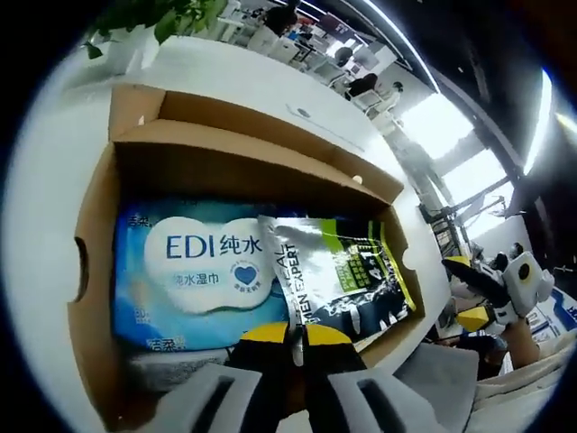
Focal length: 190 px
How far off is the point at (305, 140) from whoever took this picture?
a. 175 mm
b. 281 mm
b
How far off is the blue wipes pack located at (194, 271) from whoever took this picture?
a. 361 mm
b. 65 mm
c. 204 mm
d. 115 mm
d
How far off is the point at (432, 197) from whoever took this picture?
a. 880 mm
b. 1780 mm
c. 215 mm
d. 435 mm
b
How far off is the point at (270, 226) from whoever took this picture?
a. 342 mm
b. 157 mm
b
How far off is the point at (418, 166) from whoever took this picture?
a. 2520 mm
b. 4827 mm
a
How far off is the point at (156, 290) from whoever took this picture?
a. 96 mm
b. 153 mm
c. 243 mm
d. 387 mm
a
